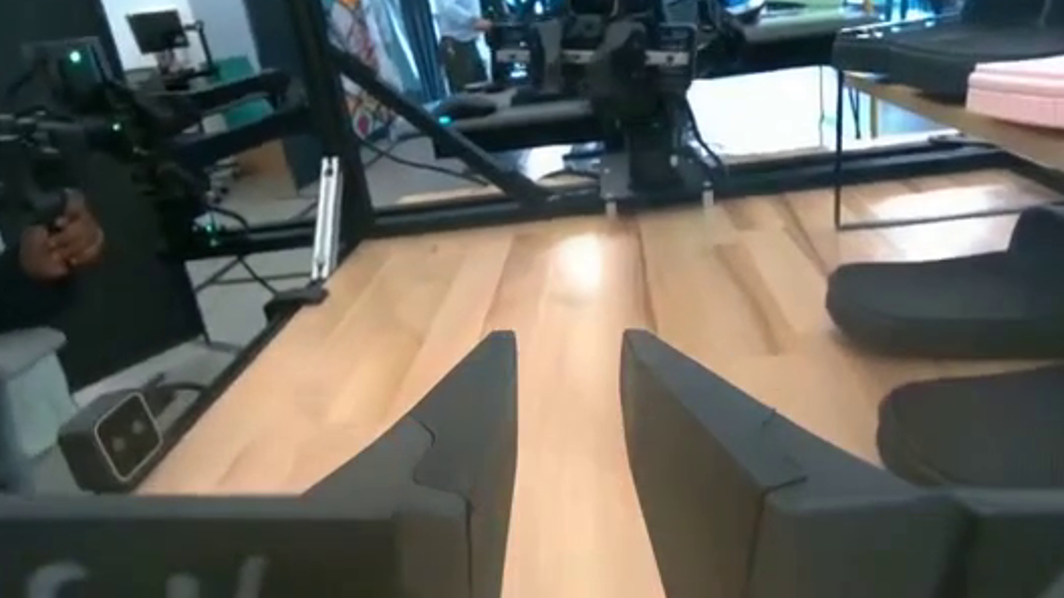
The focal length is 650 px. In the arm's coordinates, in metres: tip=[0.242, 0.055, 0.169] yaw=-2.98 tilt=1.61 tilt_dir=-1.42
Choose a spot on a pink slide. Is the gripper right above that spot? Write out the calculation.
Pink slide: at (1058, 93)
Spot straight below the gripper: below the picture
Gap right in the picture ~ 0.238 m
Gap up in the picture ~ 0.202 m
Picture right, in the arm's axes = (cos(yaw), sin(yaw)) = (cos(-2.98), sin(-2.98)) = (-0.987, -0.161)
Picture up, in the arm's axes = (-sin(yaw), cos(yaw)) = (0.161, -0.987)
Move = gap right * picture right + gap up * picture up = 0.238 * (-0.987, -0.161) + 0.202 * (0.161, -0.987) = (-0.202, -0.238) m
Target = tip + move = (0.242, 0.055) + (-0.202, -0.238) = (0.040, -0.183) m
Length of the move = sqrt((-0.202)**2 + (-0.238)**2) = 0.312 m
Lined up (within 0.02 m)? 0.312 >= 0.02, so no
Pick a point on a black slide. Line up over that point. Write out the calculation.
Black slide: at (1058, 296)
Spot straight below the gripper: below the picture
Gap right in the picture ~ 0.289 m
Gap up in the picture ~ 0.256 m
Picture right, in the arm's axes = (cos(yaw), sin(yaw)) = (cos(-2.98), sin(-2.98)) = (-0.987, -0.161)
Picture up, in the arm's axes = (-sin(yaw), cos(yaw)) = (0.161, -0.987)
Move = gap right * picture right + gap up * picture up = 0.289 * (-0.987, -0.161) + 0.256 * (0.161, -0.987) = (-0.244, -0.299) m
Target = tip + move = (0.242, 0.055) + (-0.244, -0.299) = (-0.002, -0.244) m
Length of the move = sqrt((-0.244)**2 + (-0.299)**2) = 0.386 m
Lined up already (within 0.02 m)? 0.386 >= 0.02, so no
